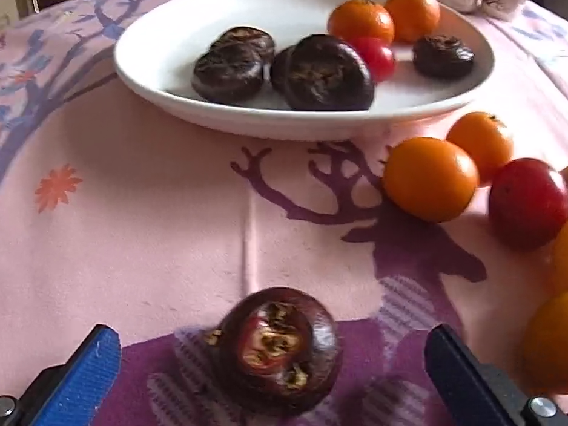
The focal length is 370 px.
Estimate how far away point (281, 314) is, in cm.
11.0
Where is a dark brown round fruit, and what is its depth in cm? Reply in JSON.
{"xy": [278, 344], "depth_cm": 10.4}
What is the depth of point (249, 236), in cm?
15.5
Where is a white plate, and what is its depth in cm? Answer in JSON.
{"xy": [157, 52], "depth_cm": 23.6}
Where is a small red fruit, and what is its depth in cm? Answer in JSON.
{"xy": [530, 194], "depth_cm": 12.3}
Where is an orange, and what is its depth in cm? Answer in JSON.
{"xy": [429, 178], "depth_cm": 13.6}
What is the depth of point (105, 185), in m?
0.178
